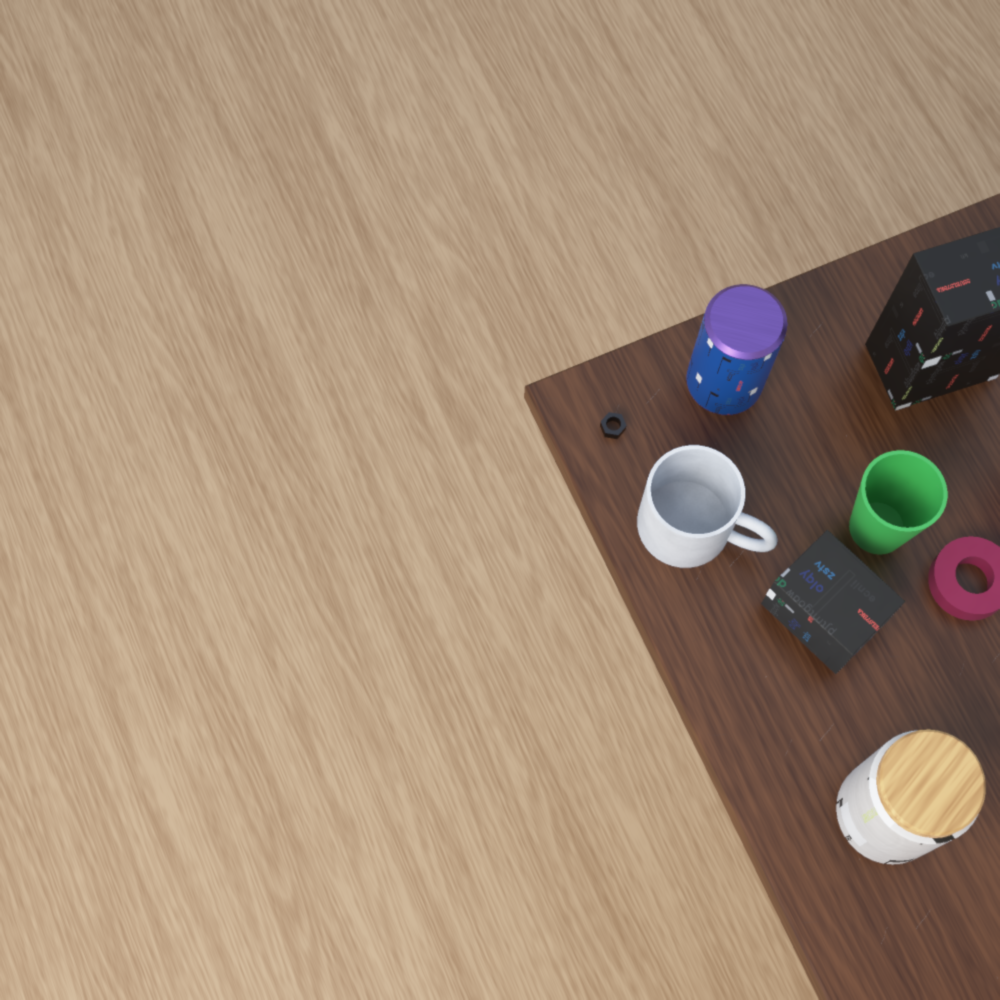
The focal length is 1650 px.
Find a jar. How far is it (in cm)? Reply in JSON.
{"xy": [911, 796], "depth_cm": 116.3}
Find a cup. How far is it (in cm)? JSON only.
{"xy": [896, 501], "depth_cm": 136.8}
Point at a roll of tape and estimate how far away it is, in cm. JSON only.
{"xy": [950, 587], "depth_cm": 134.1}
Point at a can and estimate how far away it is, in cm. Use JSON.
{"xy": [736, 348], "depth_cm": 129.6}
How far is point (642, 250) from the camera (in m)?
2.469
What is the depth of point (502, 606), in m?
2.279
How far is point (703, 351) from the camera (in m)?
1.331
